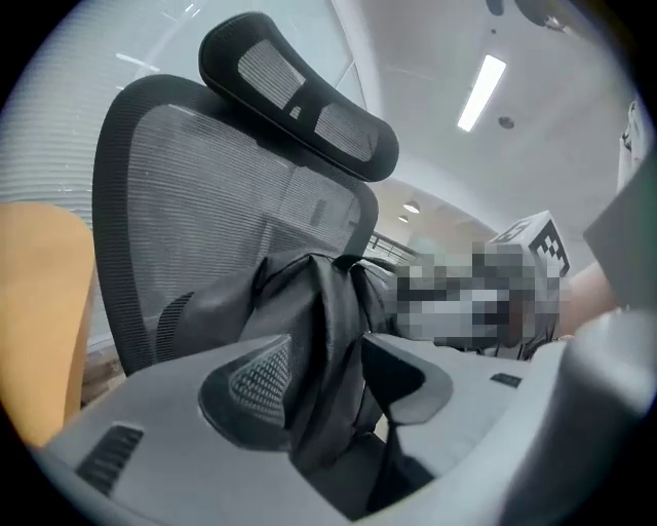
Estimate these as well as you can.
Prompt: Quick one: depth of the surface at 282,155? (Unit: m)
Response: Depth: 0.228 m.

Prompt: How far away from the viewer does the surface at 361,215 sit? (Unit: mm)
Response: 387 mm or so.

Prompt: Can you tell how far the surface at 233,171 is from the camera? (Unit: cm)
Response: Somewhere near 18.4 cm.

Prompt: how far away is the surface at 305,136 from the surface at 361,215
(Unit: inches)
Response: About 9.2 in.

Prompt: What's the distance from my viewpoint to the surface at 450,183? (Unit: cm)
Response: That's 222.6 cm.

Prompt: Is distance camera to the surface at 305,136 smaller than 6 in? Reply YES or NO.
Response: NO

